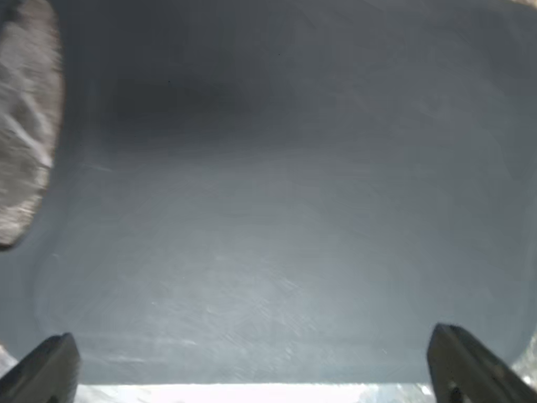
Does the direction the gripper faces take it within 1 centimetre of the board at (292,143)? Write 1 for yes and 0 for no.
0

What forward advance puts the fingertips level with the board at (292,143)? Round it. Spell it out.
Ten centimetres.

